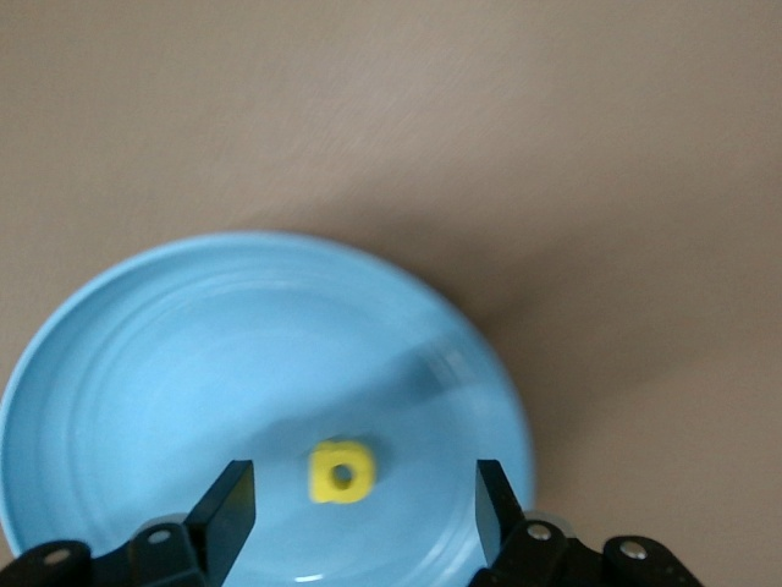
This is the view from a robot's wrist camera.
finger-to-blue plate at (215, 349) gap (metres): 0.074
